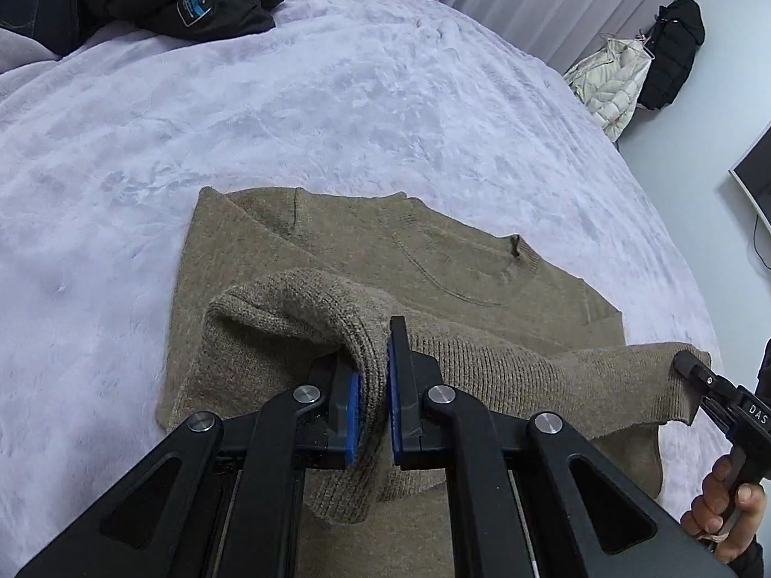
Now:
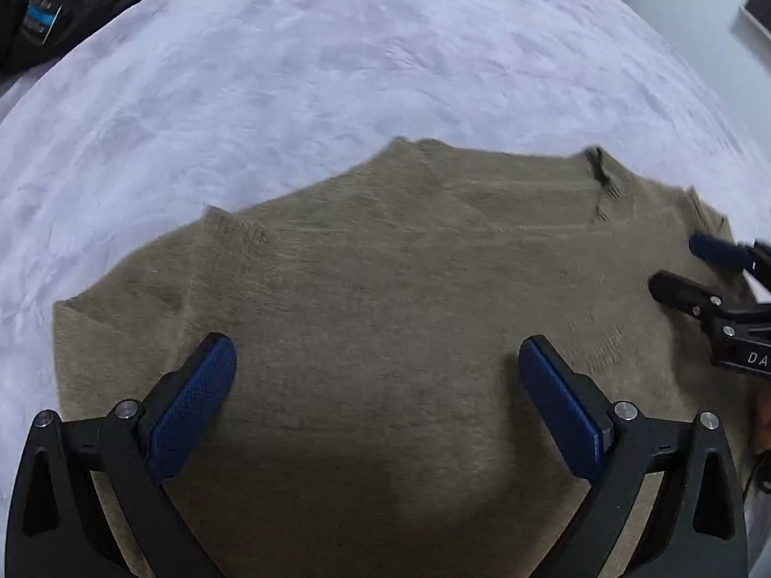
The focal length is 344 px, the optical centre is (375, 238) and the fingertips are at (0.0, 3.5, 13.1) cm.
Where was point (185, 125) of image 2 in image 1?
[290, 140]
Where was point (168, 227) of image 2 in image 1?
[276, 186]
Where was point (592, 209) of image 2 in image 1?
[502, 267]
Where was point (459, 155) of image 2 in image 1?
[430, 212]
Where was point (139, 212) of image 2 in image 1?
[256, 172]
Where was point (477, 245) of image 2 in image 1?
[426, 257]
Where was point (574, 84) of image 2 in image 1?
[525, 198]
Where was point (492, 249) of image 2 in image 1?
[433, 262]
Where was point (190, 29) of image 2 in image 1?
[297, 77]
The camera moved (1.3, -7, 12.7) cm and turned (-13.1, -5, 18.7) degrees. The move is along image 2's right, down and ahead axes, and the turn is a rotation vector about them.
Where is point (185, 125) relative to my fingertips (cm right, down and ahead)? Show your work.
In image 1: (290, 140)
Lens distortion: too large to triangulate
Depth by eye: about 15.8 cm
Right of the camera: about -10.2 cm
Down from the camera: about -6.1 cm
From the fingertips = (right, down, depth) - fingertips = (-10.2, -6.1, 15.8) - (0.0, 3.5, 13.1) = (-10.2, -9.6, 2.7) cm
Would closing now pinch that exact spot? no
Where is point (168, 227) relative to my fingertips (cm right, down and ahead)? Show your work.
In image 1: (276, 186)
Lens distortion: too large to triangulate
Depth by eye: about 13.2 cm
Right of the camera: about -9.1 cm
Down from the camera: about -0.5 cm
From the fingertips = (right, down, depth) - fingertips = (-9.1, -0.5, 13.2) - (0.0, 3.5, 13.1) = (-9.1, -4.0, 0.1) cm
Would closing now pinch that exact spot? no
